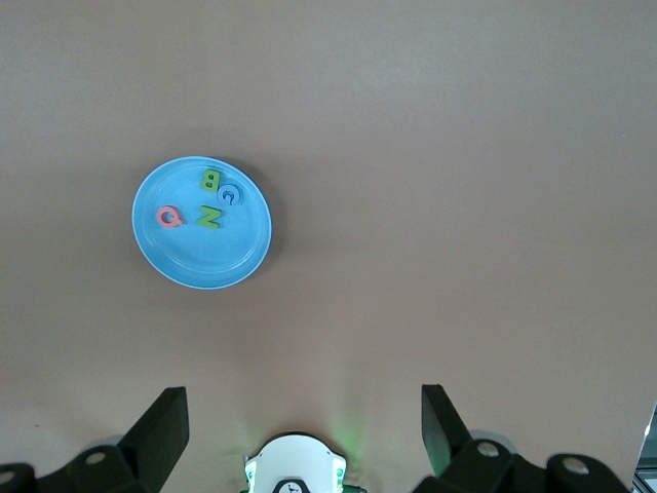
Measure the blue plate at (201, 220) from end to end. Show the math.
Physical size ~ 19.5 cm
Edge pixels: (132, 222), (270, 222)
Size in pixels = 270 - 132 = 138 px
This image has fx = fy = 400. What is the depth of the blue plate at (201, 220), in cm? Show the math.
Distance from the camera = focal length * physical size / size in pixels = 400 * 19.5 / 138 = 56.5 cm
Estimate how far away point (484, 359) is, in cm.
68.8
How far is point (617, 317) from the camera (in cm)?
66.7
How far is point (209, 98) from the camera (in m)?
0.54
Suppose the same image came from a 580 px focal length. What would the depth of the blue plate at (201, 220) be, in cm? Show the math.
Distance from the camera = focal length * physical size / size in pixels = 580 * 19.5 / 138 = 82.0 cm
